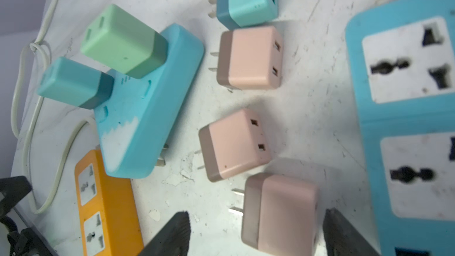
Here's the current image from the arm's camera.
1. If the arms must not cross, with one working from the image's left and the other from its right, which object goes to the left arm, the pink-and-brown cube plug seen at <283, 218> or the sky-blue plastic power strip seen at <426, 120>?
The pink-and-brown cube plug
2. Suppose a robot must pull the sky-blue plastic power strip seen at <426, 120>, not push it, so it lines up with the image centre. Which side of the sky-blue plastic power strip seen at <426, 120> should the gripper hold, left or right?
Left
3. Sorting the sky-blue plastic power strip seen at <426, 120> and the pink-and-brown cube plug seen at <283, 218> by pixel row counted from the top, smallest first, which ends up first in the list: the sky-blue plastic power strip seen at <426, 120> or the pink-and-brown cube plug seen at <283, 218>?
The sky-blue plastic power strip
